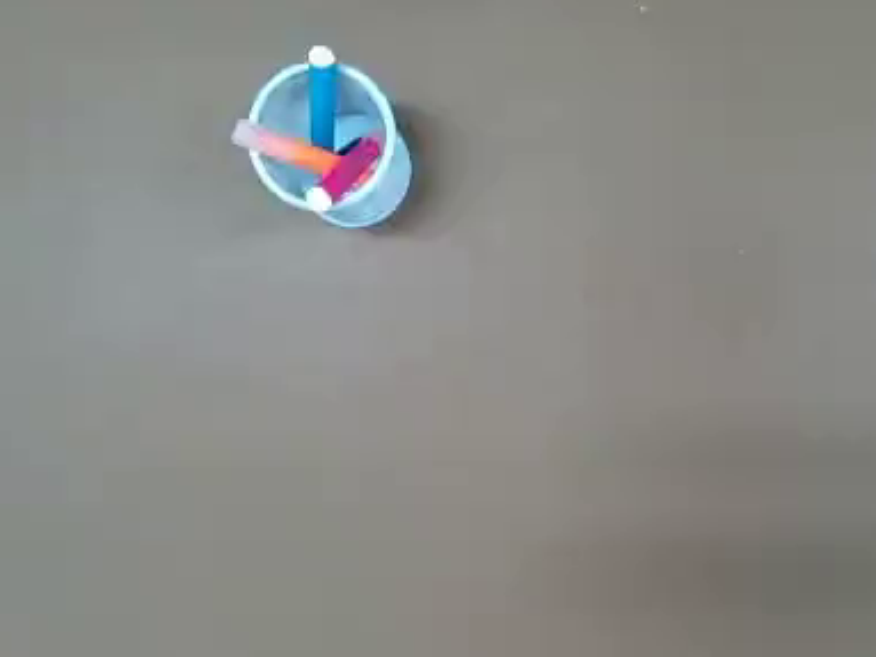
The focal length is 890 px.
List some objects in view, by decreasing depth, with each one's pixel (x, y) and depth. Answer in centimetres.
pink marker: [360, 159]; 56.5 cm
light blue cup: [282, 104]; 55.3 cm
orange marker: [289, 149]; 53.4 cm
blue marker: [323, 69]; 51.2 cm

